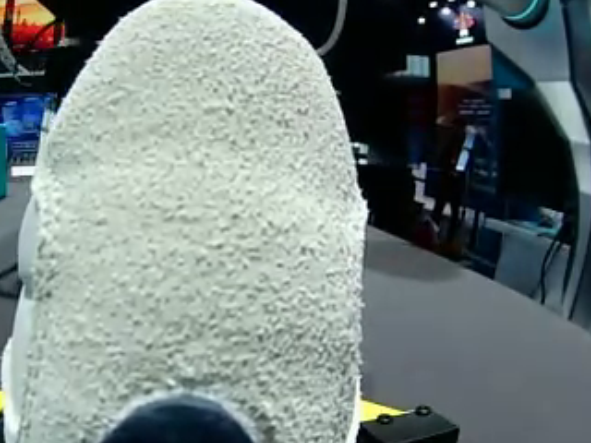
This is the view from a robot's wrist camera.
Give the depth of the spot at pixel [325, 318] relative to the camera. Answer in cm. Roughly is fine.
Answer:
about 6 cm
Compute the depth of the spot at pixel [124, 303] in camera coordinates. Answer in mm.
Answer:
about 55 mm
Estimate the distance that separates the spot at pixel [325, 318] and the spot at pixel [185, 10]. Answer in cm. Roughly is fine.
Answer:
about 6 cm
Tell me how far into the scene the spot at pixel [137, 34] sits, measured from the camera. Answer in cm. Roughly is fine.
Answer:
about 6 cm
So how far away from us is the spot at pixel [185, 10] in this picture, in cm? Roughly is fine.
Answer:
about 7 cm
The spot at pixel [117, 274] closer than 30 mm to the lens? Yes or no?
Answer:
no
